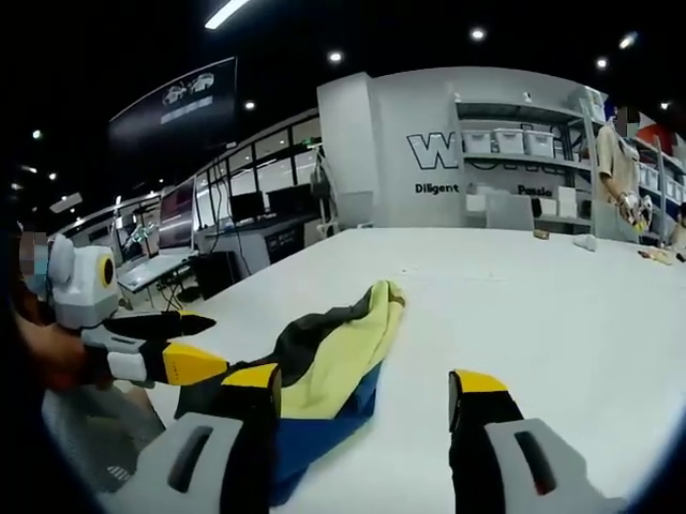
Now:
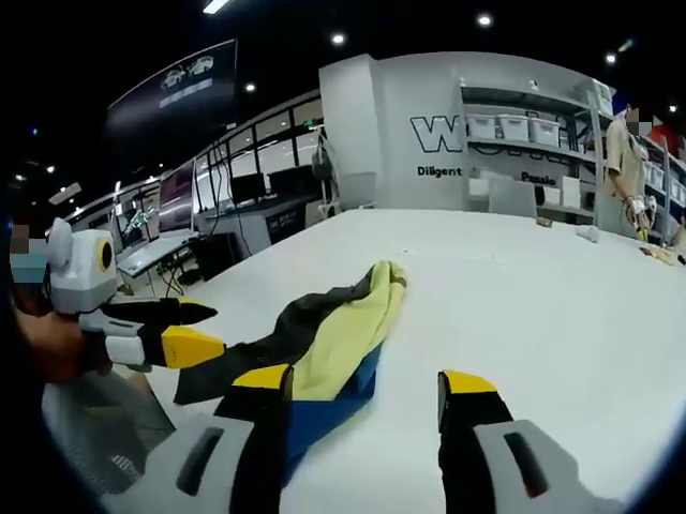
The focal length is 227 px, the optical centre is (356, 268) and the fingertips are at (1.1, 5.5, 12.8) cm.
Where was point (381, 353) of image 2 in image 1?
[380, 372]
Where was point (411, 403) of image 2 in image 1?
[411, 420]
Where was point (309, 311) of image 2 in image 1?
[308, 331]
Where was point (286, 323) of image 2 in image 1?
[286, 344]
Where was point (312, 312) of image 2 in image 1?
[311, 332]
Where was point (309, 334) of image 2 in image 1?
[309, 355]
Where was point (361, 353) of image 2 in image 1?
[361, 373]
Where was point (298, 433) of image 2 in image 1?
[297, 448]
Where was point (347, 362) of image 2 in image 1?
[347, 381]
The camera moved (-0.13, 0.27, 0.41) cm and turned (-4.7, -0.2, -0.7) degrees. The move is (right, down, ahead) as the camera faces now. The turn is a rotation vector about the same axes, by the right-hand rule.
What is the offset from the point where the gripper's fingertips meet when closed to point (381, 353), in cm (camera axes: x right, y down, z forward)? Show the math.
Match in image 1: (380, 372)
Lens distortion: small
Corrected for the turn = (380, 372) rotated by (4.7, 0.2, 0.7) degrees = (379, 351)
Shift in x = 379 - 381 = -2 px, too small to triangulate
Depth ≈ 27.4 cm
Right of the camera ≈ 3.1 cm
Down from the camera ≈ 10.9 cm
From the fingertips = (right, down, depth) - fingertips = (3.1, 10.9, 27.4) - (1.1, 5.5, 12.8) = (2.0, 5.4, 14.6) cm
Between the fingers? no
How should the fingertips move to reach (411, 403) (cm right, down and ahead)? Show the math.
Match in image 1: (411, 420)
Lens distortion: too large to triangulate
Depth ≈ 20.0 cm
Right of the camera ≈ 5.6 cm
Down from the camera ≈ 13.9 cm
From the fingertips = (right, down, depth) - fingertips = (5.6, 13.9, 20.0) - (1.1, 5.5, 12.8) = (4.5, 8.4, 7.2) cm
Between the fingers? no
